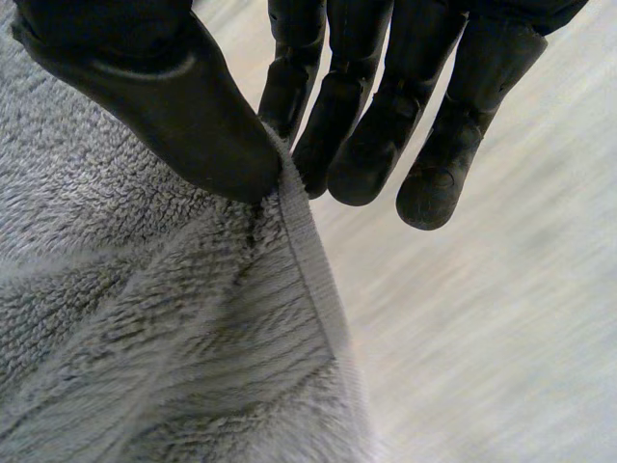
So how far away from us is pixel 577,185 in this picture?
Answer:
approximately 17.3 in
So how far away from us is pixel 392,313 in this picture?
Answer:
approximately 19.9 in
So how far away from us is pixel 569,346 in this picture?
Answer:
approximately 16.5 in
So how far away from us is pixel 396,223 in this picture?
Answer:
approximately 20.7 in
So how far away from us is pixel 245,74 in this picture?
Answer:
approximately 27.1 in
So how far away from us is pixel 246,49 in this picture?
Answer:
approximately 27.4 in
